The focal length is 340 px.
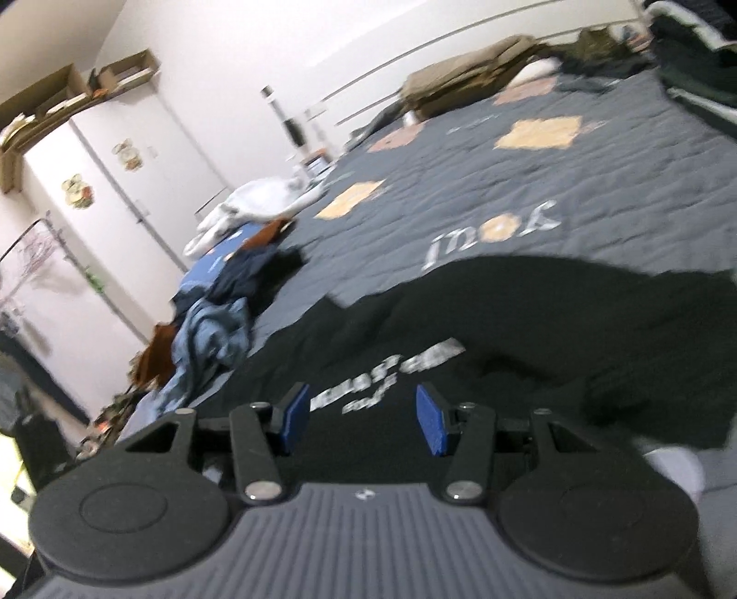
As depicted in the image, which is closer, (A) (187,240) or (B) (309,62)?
(B) (309,62)

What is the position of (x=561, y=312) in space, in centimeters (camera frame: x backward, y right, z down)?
(-27.0, 17.5, 0.3)

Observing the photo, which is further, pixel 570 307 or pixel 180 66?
pixel 180 66

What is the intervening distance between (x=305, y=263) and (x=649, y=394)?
0.673 meters

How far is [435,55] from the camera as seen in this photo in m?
1.279

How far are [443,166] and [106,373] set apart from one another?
2398 mm

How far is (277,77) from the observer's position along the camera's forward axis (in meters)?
1.674

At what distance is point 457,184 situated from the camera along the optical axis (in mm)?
637

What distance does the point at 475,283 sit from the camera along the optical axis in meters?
0.342

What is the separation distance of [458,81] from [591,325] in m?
1.248

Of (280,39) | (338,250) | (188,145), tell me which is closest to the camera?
(338,250)

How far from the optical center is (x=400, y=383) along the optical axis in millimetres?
338

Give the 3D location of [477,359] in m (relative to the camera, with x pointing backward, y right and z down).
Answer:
(-0.303, 0.104, 0.046)

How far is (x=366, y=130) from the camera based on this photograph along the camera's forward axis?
5.021ft

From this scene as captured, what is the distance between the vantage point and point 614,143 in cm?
43.9

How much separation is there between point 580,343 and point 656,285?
0.095 m

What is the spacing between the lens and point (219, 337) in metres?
0.554

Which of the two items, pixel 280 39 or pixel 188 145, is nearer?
pixel 280 39

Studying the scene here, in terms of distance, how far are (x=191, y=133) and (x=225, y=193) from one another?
58.4 cm

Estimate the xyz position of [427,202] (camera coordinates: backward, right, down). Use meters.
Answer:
(-0.640, 0.123, -0.206)

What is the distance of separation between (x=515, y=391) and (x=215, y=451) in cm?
24.6

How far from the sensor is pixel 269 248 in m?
0.807

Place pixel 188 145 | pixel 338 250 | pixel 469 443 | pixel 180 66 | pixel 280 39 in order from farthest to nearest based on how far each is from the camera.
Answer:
pixel 188 145
pixel 180 66
pixel 280 39
pixel 338 250
pixel 469 443
